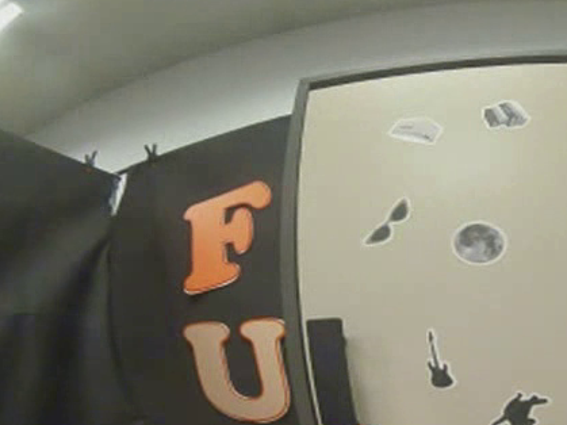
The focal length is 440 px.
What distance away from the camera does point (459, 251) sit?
0.325 metres

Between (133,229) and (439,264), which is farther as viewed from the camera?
(133,229)

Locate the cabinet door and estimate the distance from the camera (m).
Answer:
(508,343), 0.282 m

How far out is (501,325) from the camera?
29.0 cm

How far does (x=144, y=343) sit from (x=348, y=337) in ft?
3.170

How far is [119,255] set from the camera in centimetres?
133.8

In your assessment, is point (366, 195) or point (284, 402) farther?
point (284, 402)

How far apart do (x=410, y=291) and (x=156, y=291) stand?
99.0cm

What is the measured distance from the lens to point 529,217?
12.23 inches

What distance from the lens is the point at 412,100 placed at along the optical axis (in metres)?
0.403

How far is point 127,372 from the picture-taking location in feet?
3.744

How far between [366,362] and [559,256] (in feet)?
0.596

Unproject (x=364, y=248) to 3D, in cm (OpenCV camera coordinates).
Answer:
(6.7, 3.4, 36.0)

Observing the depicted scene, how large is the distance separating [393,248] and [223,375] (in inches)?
29.28

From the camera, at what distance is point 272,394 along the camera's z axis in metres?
0.861

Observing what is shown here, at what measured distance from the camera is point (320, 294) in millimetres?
362

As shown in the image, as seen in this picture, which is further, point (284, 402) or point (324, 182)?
point (284, 402)

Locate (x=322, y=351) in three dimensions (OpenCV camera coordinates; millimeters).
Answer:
(26, 121, 327)
